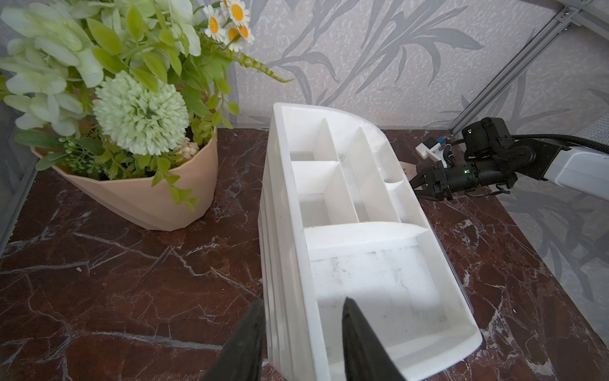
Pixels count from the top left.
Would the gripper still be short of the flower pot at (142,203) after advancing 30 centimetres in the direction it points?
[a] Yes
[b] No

b

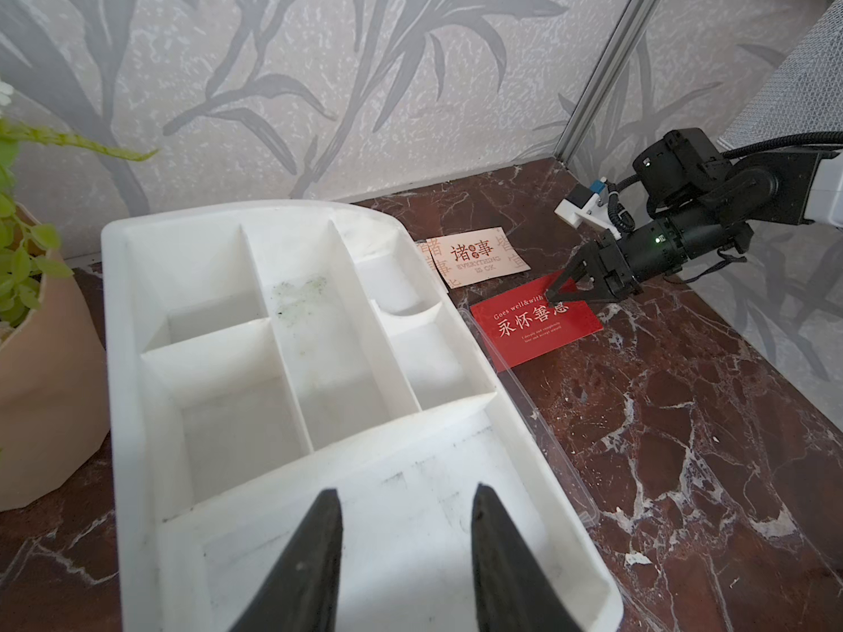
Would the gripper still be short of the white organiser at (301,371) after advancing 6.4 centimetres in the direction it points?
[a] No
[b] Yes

b

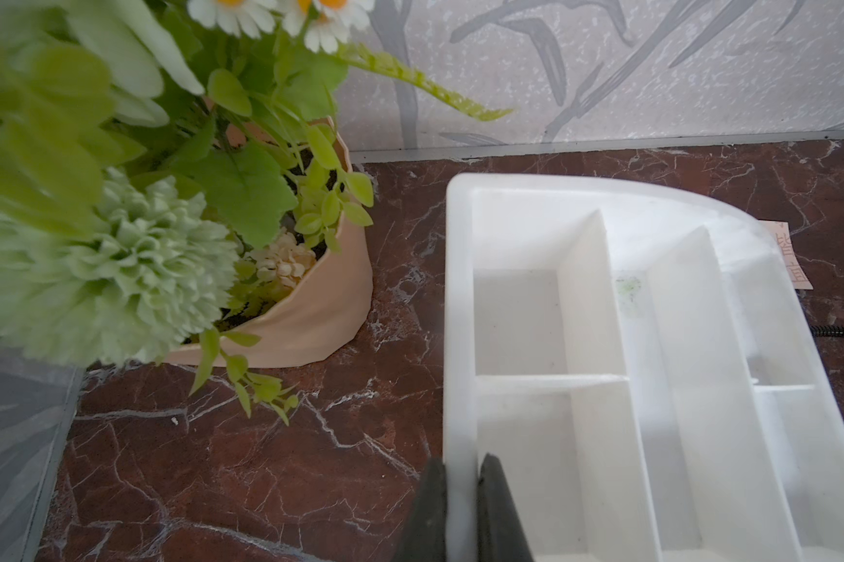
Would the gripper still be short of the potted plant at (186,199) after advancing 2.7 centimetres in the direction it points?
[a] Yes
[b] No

a

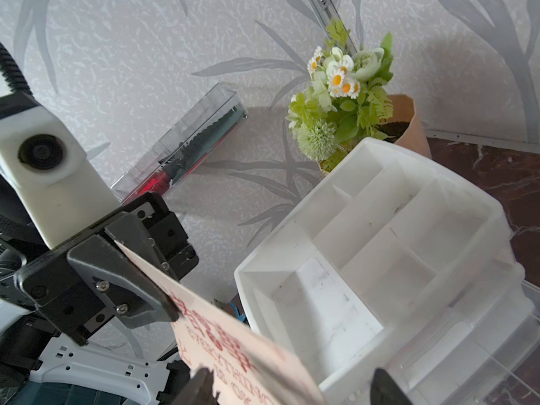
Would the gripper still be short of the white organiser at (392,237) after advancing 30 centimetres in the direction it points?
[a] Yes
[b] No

b

